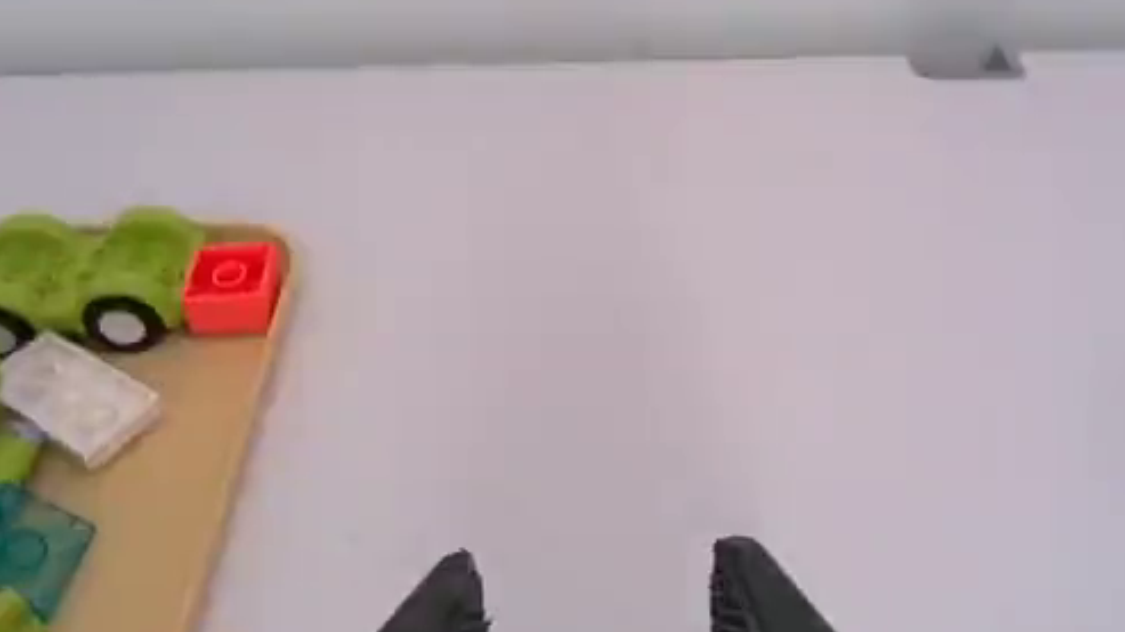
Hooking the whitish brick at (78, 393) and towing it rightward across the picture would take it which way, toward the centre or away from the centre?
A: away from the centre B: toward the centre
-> B
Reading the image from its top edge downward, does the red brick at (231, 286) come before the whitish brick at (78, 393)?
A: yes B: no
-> A
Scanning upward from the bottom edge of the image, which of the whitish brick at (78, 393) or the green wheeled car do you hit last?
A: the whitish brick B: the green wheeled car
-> B
